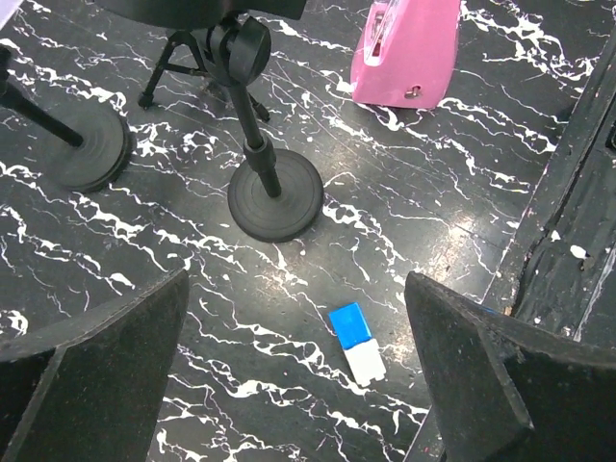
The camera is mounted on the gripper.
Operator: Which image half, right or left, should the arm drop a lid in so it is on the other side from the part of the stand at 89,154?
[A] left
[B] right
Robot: B
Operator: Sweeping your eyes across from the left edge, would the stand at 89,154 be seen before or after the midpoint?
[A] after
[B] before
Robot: B
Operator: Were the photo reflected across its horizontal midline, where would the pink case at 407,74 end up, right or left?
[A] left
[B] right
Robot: B
